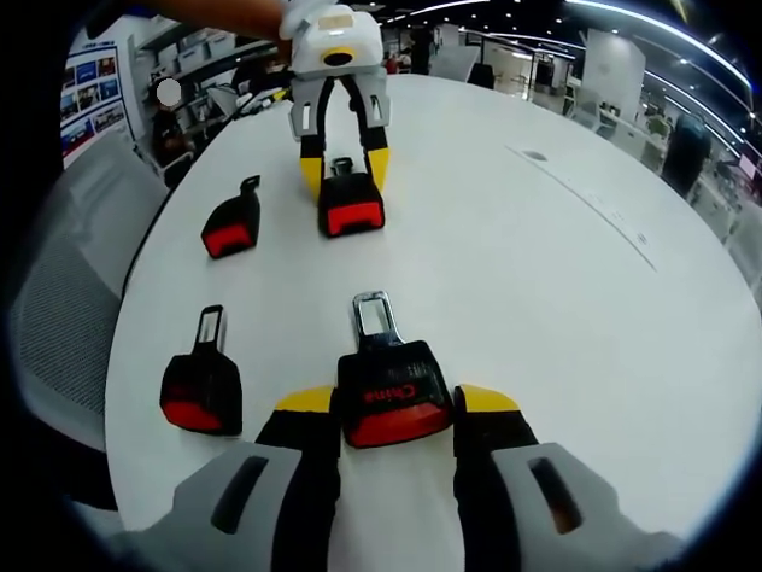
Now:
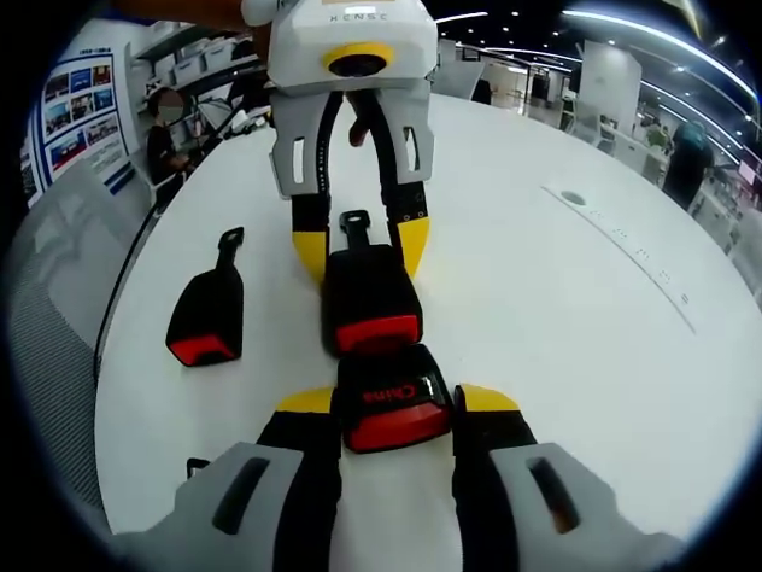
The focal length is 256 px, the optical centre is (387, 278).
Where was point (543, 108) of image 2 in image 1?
[547, 94]
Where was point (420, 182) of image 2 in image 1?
[382, 127]
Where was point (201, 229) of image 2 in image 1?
[223, 182]
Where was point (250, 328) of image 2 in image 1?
[265, 231]
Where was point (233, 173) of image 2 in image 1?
[246, 143]
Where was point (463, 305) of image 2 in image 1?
[420, 211]
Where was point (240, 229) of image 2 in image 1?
[257, 177]
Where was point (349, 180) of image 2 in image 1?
[345, 142]
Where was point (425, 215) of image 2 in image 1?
[385, 146]
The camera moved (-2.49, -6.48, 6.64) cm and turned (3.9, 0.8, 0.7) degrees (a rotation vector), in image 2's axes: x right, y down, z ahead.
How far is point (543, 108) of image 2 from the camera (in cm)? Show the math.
Same point in image 1: (547, 94)
Lens distortion: too large to triangulate
Depth ≈ 340.9 cm
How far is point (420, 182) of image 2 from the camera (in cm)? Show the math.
Same point in image 1: (382, 127)
Lens distortion: too large to triangulate
Depth ≈ 14.9 cm
